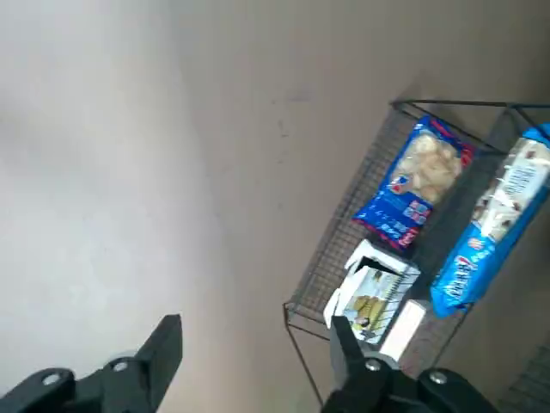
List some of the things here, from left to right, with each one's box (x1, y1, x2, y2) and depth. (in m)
- black wire basket: [284, 100, 550, 402], 0.542 m
- white cardboard box: [323, 240, 425, 360], 0.534 m
- blue cookie package: [353, 115, 474, 250], 0.510 m
- blue cookie package: [431, 128, 550, 317], 0.360 m

